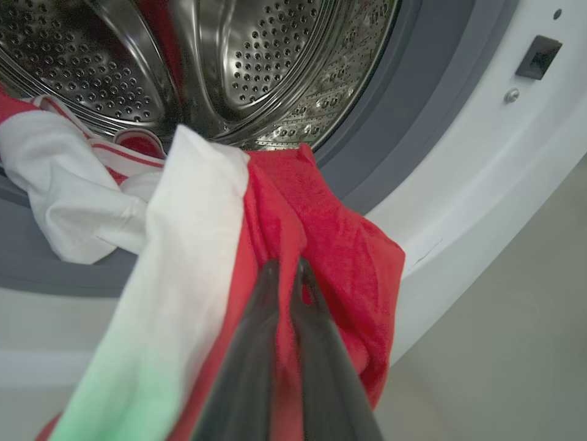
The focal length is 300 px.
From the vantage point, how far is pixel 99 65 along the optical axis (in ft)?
1.175

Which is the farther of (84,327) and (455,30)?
(84,327)

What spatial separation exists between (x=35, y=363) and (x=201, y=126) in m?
0.362

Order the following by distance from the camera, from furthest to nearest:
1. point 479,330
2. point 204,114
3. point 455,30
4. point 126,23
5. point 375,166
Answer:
point 479,330, point 204,114, point 126,23, point 375,166, point 455,30

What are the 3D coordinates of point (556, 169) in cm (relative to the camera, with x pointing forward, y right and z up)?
(21.5, 19.9, 3.8)

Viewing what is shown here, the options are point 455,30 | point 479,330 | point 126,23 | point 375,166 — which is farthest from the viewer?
point 479,330

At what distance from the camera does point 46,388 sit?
0.191 meters

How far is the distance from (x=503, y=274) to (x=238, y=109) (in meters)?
0.694

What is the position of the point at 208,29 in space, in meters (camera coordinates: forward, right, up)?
(0.360, -0.106, 0.238)

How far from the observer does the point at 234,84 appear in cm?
41.7

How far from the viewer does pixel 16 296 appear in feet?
0.503

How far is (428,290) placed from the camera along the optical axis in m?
0.296

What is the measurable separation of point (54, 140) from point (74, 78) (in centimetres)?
27.0

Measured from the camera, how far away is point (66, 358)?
7.71 inches

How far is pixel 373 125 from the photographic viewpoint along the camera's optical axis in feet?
0.631

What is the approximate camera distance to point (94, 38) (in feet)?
1.101

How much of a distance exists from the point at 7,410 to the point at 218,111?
1.283 feet

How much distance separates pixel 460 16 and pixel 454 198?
12.6 cm

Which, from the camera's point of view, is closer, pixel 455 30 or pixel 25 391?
pixel 455 30

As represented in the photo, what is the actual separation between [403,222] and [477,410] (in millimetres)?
432

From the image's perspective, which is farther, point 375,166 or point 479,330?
point 479,330

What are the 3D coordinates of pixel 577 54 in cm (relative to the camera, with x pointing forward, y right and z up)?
(15.7, 16.3, 9.6)

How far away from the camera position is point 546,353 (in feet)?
1.805
